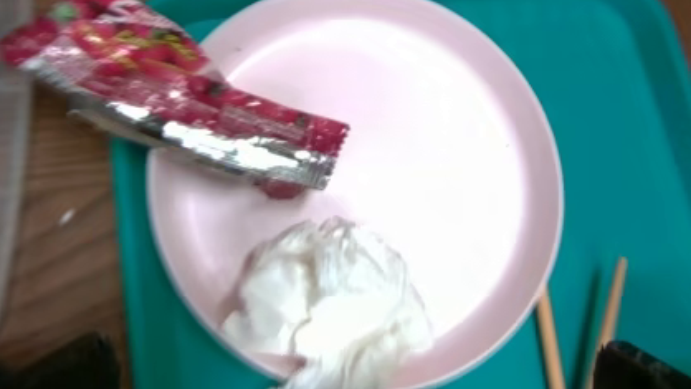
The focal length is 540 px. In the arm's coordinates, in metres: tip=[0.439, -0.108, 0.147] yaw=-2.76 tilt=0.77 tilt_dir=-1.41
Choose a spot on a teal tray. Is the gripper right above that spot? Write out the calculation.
Teal tray: at (576, 20)
Spot straight below the gripper: (288, 343)
Error right in the picture ~ 0.159 m
Error up in the picture ~ 0.180 m
Picture right, in the arm's axes = (cos(yaw), sin(yaw)) = (cos(-2.76), sin(-2.76)) = (-0.928, -0.372)
Picture up, in the arm's axes = (-sin(yaw), cos(yaw)) = (0.372, -0.928)
Move = error right * picture right + error up * picture up = 0.159 * (-0.928, -0.372) + 0.180 * (0.372, -0.928) = (-0.081, -0.226) m
Target = tip + move = (0.439, -0.108) + (-0.081, -0.226) = (0.358, -0.334) m
Length of the move = sqrt((-0.081)**2 + (-0.226)**2) = 0.240 m
Lined up (within 0.02 m)? 0.240 >= 0.02, so no
